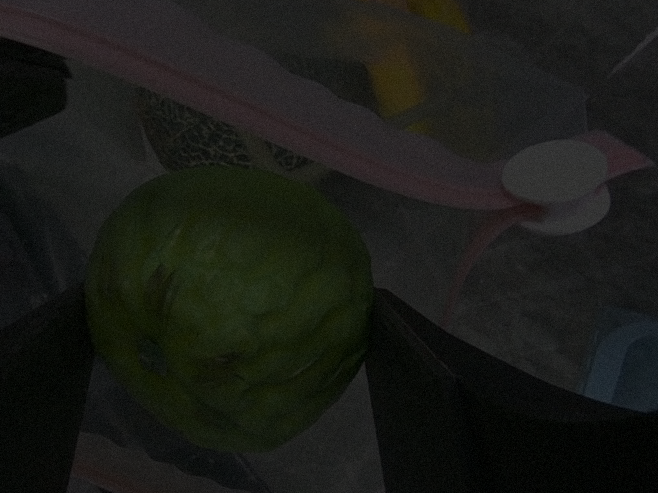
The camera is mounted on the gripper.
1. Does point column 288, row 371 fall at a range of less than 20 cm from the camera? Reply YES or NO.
YES
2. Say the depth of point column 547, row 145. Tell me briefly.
Close to 10.3 cm.
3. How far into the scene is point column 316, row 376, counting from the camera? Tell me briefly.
About 12.3 cm from the camera.
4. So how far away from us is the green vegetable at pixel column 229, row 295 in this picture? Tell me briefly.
The green vegetable at pixel column 229, row 295 sits about 11.2 cm away.
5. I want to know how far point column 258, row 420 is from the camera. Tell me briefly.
Around 12.3 cm.
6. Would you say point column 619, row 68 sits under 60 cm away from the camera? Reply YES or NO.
YES
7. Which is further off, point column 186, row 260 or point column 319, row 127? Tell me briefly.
Point column 186, row 260, it's more distant.
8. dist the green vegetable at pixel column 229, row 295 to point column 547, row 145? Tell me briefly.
approx 6.5 cm
